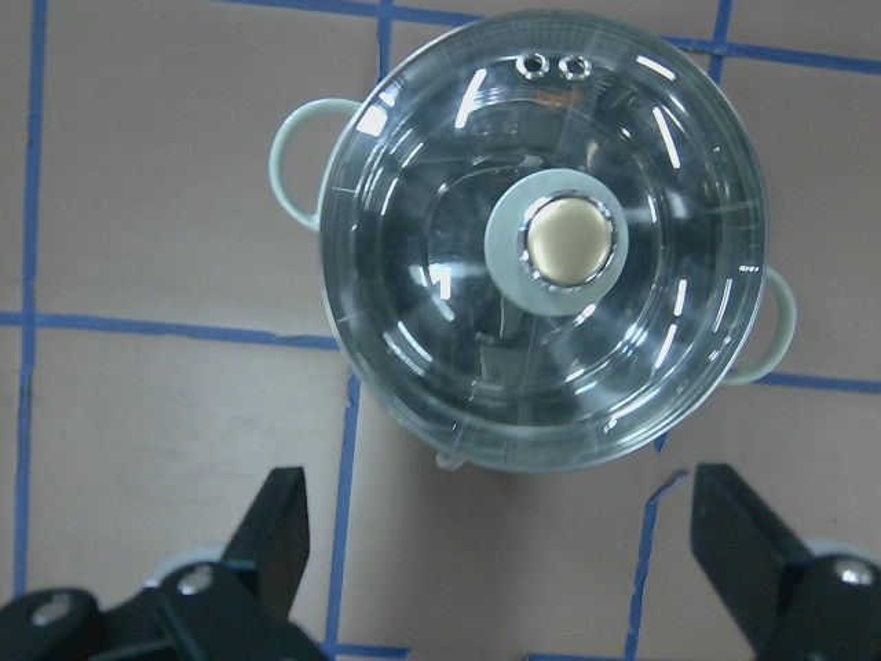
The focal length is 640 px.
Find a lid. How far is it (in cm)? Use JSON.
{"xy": [543, 205], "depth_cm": 28.1}
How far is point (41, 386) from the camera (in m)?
0.467
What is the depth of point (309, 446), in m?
0.482
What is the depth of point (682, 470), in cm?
49.8
